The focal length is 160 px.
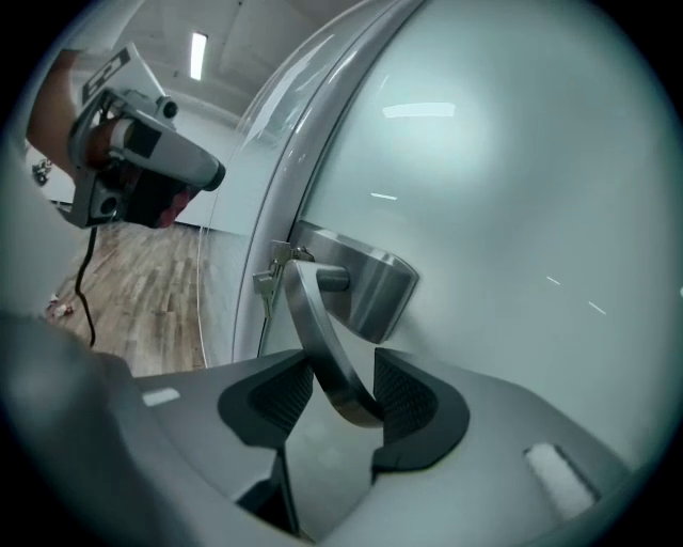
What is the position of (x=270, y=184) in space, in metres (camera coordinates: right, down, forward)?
(-0.104, -0.123, 0.200)

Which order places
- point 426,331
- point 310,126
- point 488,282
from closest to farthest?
point 488,282, point 426,331, point 310,126

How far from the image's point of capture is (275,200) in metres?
0.195

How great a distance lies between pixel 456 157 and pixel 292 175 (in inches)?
7.32

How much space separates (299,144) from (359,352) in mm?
254

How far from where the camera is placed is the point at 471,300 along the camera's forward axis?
0.090 m

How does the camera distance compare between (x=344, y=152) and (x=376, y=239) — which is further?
(x=344, y=152)

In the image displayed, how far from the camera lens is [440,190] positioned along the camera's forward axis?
0.353ft

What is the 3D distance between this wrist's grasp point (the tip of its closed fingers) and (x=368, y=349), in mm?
35

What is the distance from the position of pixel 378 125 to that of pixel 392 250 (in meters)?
0.153

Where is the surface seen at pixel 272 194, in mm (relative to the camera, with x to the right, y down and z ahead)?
(-97, -103, 196)

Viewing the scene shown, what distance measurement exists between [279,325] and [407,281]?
0.645ft

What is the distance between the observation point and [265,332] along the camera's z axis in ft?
0.837

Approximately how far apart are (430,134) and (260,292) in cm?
22.0

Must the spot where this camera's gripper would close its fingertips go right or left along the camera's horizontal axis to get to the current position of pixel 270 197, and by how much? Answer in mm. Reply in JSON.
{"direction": "left", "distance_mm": 93}

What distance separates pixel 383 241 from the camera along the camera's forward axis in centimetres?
13.6

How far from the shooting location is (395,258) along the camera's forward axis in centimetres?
11.8

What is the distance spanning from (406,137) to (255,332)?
13.46 inches

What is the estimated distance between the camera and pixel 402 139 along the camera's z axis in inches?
5.05

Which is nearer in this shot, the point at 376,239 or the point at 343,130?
the point at 376,239

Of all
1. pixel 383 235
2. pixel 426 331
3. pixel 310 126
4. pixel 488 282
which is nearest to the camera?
pixel 488 282

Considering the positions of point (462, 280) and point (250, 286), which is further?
point (250, 286)

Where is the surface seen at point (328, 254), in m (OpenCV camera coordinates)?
(-0.014, -0.014, 0.139)

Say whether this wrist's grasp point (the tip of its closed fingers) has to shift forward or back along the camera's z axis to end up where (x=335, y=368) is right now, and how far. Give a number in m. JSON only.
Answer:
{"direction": "back", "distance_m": 0.030}

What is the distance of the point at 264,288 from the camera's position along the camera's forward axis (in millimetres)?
146

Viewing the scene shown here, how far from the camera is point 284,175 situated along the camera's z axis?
0.188 metres

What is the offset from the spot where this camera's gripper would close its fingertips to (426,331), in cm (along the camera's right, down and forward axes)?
(6.8, -0.8, 0.1)
